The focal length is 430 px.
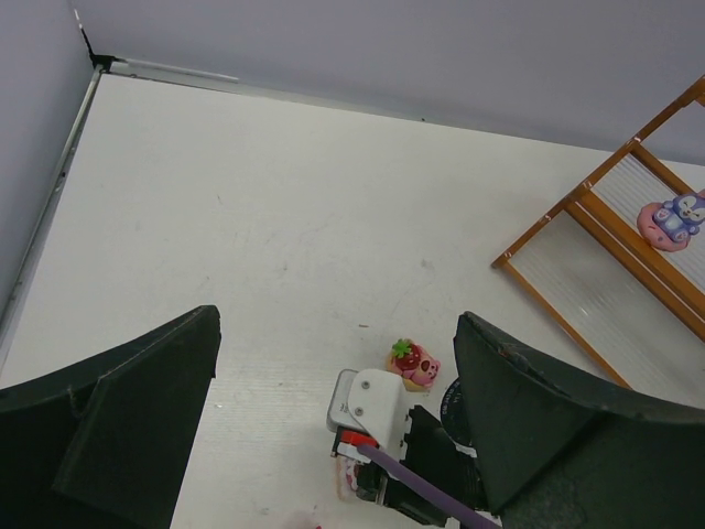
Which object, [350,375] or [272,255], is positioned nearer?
[350,375]

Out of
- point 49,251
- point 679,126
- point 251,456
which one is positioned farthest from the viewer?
point 679,126

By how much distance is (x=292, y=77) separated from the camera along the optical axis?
68.0 cm

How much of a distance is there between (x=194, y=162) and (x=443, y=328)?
1.338ft

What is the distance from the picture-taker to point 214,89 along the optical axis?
66.1cm

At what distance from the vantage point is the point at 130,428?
0.292 feet

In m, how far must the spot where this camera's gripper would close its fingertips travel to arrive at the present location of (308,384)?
0.378

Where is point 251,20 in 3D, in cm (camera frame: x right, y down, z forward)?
(-13.6, -34.3, 59.2)

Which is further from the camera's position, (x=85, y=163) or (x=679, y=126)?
(x=679, y=126)

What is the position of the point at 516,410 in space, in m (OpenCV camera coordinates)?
(0.036, 0.031, 0.095)

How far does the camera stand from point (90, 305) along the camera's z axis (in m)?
0.497

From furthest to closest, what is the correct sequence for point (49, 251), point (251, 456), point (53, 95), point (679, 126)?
point (679, 126) → point (53, 95) → point (49, 251) → point (251, 456)

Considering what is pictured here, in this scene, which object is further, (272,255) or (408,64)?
(408,64)

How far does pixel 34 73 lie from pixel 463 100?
602 millimetres

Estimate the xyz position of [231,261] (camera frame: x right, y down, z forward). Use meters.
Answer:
(-0.150, -0.010, 0.550)

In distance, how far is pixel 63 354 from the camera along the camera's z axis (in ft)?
1.545

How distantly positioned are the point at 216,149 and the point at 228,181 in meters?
0.057

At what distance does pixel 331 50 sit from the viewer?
24.84 inches

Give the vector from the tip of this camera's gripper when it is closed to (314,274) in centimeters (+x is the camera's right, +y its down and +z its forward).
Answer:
(-4.1, -1.0, 41.5)

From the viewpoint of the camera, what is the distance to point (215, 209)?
1.889 ft

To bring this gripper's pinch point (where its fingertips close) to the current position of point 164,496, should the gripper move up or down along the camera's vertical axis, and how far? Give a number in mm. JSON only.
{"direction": "down", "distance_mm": 39}

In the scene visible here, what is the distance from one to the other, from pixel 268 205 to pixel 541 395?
0.543 metres

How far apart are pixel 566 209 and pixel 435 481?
515 mm

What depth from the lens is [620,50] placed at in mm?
612

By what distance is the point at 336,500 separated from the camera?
18.19 inches

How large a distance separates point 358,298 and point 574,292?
32.0 centimetres

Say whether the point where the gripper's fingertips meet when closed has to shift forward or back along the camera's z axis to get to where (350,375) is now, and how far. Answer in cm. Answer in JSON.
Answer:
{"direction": "forward", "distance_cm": 16.7}
